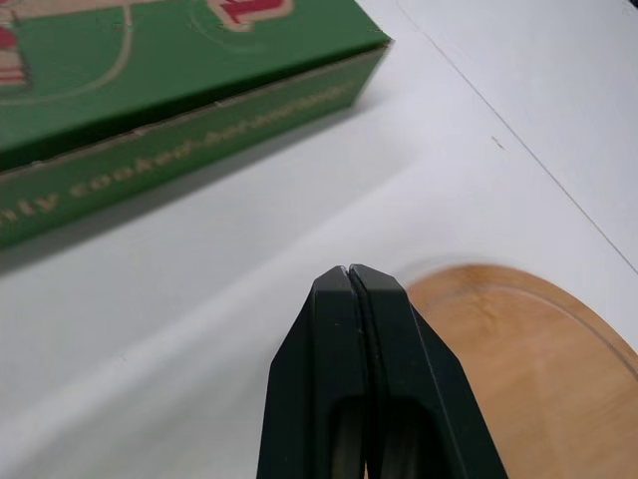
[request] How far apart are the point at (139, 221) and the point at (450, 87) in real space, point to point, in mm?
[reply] roughly 229 millimetres
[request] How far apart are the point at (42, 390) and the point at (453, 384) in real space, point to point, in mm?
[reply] roughly 140 millimetres
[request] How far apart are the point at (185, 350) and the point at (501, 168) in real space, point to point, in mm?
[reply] roughly 227 millimetres
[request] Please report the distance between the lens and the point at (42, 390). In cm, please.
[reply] roughly 13.3 centimetres
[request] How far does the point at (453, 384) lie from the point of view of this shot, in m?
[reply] roughly 0.063 metres
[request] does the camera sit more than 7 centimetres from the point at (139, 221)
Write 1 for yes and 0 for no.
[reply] 1
